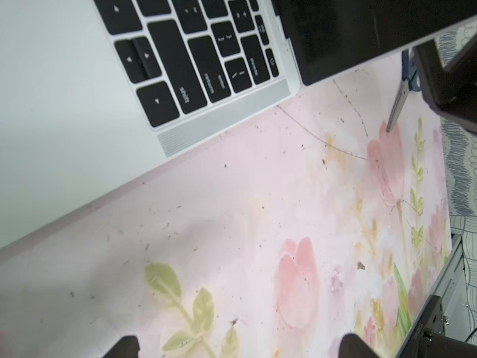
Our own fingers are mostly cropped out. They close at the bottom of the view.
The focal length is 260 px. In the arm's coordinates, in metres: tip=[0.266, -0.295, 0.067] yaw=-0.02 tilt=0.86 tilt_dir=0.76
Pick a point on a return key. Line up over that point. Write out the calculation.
Return key: at (214, 79)
Going straight down, the gripper lands at: (173, 312)
Gap right in the picture ≈ 0.017 m
Gap up in the picture ≈ 0.119 m
Picture right, in the arm's axes = (cos(yaw), sin(yaw)) = (cos(-0.02), sin(-0.02)) = (1.000, -0.020)
Picture up, in the arm's axes = (-sin(yaw), cos(yaw)) = (0.020, 1.000)
Move = gap right × picture right + gap up × picture up = 0.017 × (1.000, -0.020) + 0.119 × (0.020, 1.000) = (0.019, 0.119) m
New position = tip + move = (0.266, -0.295) + (0.019, 0.119) = (0.285, -0.176) m
Distance to move = √(0.019² + 0.119²) = 0.121 m
Already lined up (within 0.02 m)? 0.121 ≥ 0.02, so no
